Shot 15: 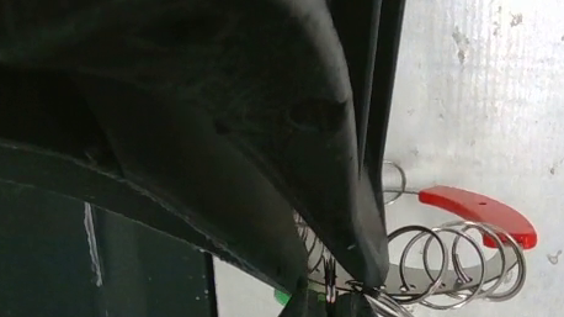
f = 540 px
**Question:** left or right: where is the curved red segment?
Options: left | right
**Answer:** right

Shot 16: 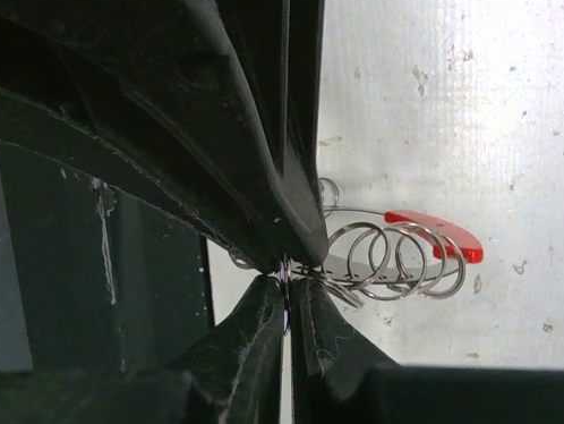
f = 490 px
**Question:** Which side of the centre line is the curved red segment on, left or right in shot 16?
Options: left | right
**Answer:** right

